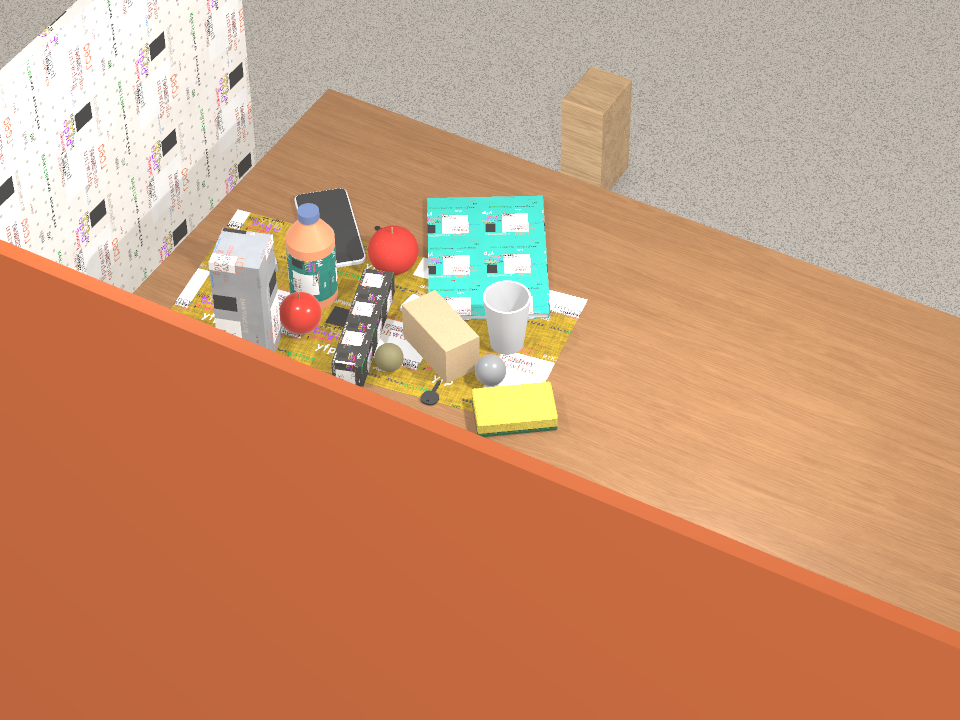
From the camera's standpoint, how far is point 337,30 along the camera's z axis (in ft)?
18.376

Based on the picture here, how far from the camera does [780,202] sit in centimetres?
519.5

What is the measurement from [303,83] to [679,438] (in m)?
2.233

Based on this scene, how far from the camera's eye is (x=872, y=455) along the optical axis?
342.3cm

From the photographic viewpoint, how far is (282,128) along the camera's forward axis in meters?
5.370

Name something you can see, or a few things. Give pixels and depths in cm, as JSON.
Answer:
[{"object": "sponge", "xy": [514, 409], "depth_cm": 345.2}, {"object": "ball", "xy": [490, 370], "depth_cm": 348.8}]

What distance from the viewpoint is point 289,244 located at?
3559 millimetres

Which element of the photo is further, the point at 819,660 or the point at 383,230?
the point at 383,230

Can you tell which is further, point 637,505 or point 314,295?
point 314,295

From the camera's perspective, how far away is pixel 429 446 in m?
2.820

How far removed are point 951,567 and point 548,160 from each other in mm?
2164

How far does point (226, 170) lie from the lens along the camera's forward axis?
161.87 inches

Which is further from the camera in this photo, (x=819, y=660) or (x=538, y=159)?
(x=538, y=159)

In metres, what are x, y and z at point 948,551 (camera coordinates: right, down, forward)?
(0.596, 0.244, 3.304)

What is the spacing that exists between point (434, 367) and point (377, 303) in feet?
0.413

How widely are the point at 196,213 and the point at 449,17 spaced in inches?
66.21

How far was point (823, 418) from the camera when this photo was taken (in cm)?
347.1

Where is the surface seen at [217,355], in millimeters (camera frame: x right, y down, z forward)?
(-295, -5, 2914)
